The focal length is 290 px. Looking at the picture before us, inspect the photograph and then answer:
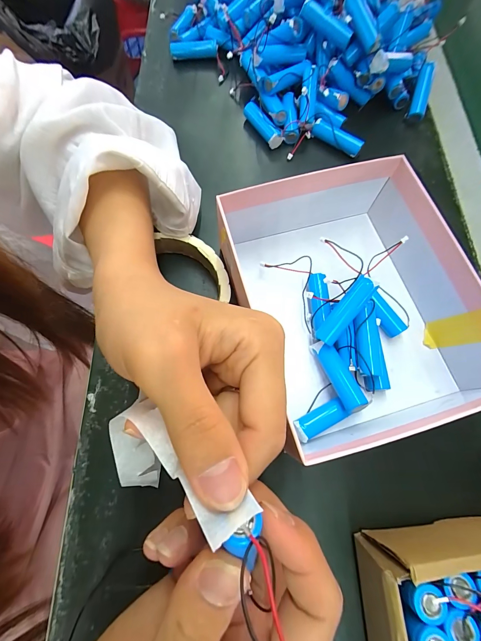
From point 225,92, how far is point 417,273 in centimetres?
26.5

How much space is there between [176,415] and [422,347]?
0.196m

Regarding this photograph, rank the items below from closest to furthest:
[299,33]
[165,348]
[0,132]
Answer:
[165,348] < [0,132] < [299,33]

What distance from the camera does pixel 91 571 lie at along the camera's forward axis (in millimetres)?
164

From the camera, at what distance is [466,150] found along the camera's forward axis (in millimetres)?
282

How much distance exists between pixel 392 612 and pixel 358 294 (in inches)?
6.03

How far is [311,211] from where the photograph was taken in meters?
0.225

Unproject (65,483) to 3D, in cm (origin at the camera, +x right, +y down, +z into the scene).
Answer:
(-19.9, 18.6, 32.7)

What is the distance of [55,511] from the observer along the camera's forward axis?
1.016 ft

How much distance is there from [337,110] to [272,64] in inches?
2.96

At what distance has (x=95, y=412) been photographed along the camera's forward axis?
19.2 centimetres

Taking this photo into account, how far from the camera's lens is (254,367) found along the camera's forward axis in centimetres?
10.7

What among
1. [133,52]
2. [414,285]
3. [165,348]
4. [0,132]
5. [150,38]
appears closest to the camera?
[165,348]

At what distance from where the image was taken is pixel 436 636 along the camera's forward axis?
11.6 cm

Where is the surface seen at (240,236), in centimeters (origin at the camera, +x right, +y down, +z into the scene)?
(0.0, -6.7, 22.9)

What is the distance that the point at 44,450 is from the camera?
1.021 ft

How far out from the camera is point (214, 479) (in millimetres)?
89

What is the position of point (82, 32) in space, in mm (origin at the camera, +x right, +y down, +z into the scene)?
(-311, -566, 566)

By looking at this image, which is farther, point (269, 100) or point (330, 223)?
point (269, 100)

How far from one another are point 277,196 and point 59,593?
10.74 inches

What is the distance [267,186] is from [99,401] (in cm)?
18.2

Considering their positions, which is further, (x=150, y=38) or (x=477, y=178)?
(x=150, y=38)

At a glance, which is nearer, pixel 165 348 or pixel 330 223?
pixel 165 348
